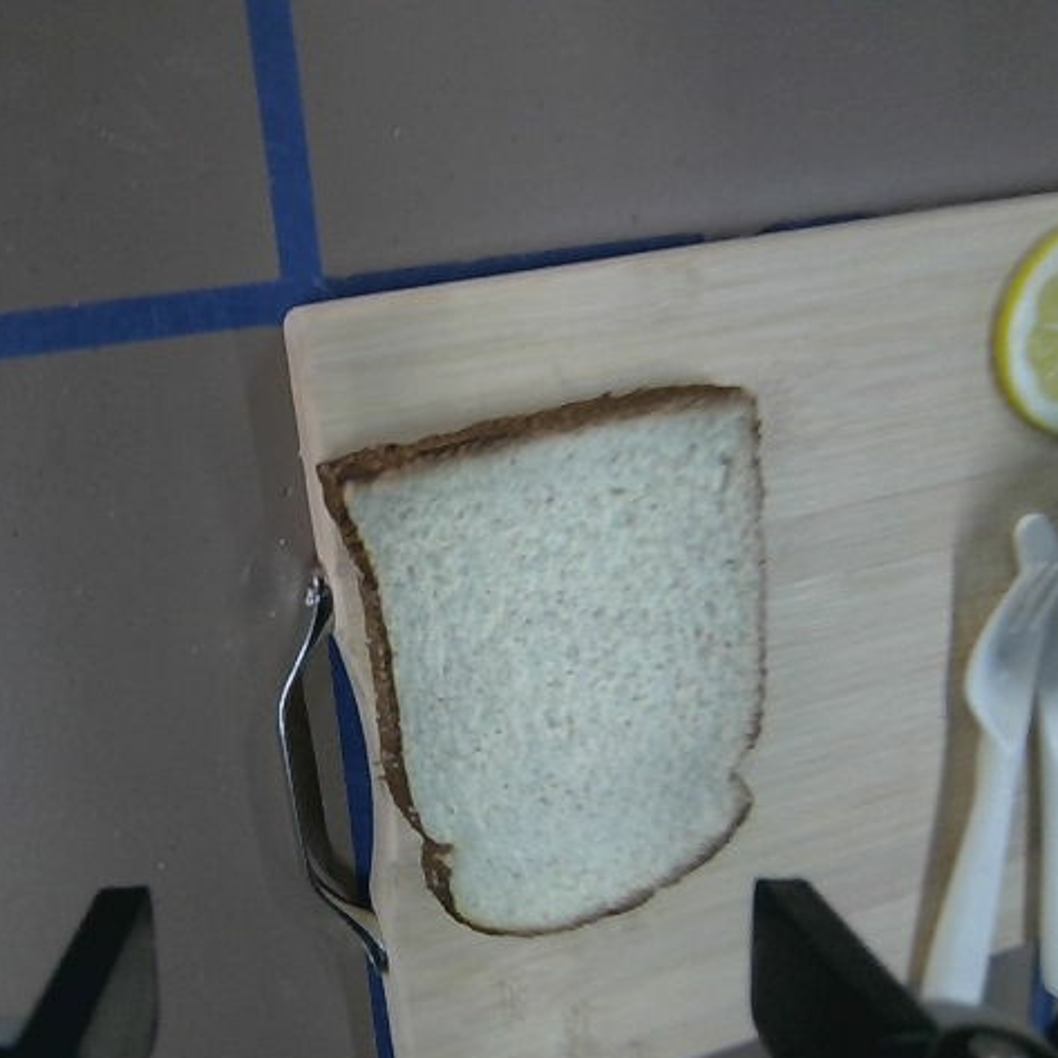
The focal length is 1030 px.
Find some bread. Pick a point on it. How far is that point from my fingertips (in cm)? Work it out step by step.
Where the fingertips would meet: pixel (447, 919), depth ~ 16.0 cm
Bread: pixel (560, 560), depth ~ 25.3 cm
Ahead = object depth - fingertip depth = 25.3 - 16.0 = 9.3 cm
Right of the fingertips ~ 3.4 cm
Down from the fingertips ~ -5.3 cm
Total distance = sqrt(ahead**2 + right**2 + down**2) = sqrt(9.3**2 + 3.4**2 + (-5.3)**2) = 11.2 cm
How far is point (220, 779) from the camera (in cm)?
26.8
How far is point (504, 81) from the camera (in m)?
0.245
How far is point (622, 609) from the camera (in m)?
0.261
